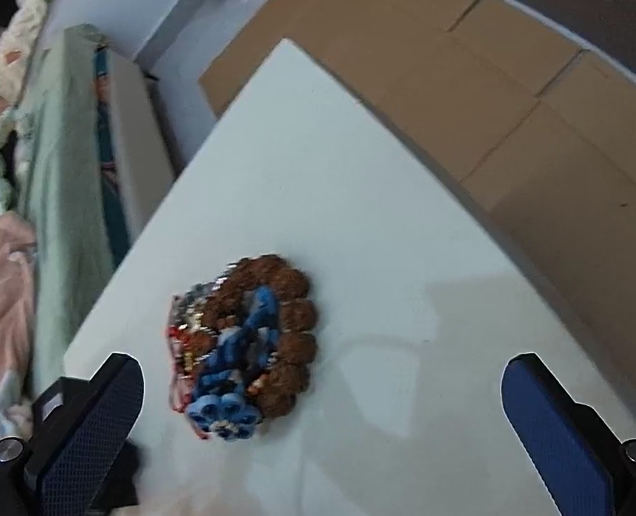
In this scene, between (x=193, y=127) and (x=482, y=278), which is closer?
(x=482, y=278)

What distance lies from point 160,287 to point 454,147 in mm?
540

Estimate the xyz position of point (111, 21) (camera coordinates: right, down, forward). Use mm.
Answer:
(-818, -924, 1395)

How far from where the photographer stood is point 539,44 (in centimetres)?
61.4

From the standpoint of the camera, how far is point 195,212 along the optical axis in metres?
0.334

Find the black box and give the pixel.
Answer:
(68, 388)

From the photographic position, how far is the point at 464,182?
2.178ft

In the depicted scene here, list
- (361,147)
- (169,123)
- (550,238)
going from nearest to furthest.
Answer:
1. (361,147)
2. (550,238)
3. (169,123)

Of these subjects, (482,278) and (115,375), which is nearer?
(115,375)

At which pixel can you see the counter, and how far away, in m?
[347, 187], 0.238 m

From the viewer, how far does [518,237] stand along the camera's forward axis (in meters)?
0.590

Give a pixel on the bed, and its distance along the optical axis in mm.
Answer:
(58, 144), 779 mm

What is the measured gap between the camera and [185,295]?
295mm

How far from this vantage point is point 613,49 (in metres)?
0.505

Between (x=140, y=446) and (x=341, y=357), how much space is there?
0.715ft

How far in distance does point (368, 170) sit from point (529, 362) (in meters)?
0.152

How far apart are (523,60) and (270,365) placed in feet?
2.221

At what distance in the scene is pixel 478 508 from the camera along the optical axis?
155 millimetres

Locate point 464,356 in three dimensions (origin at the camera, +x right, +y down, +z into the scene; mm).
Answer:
(62, 42, 176)

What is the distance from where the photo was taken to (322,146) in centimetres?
25.6
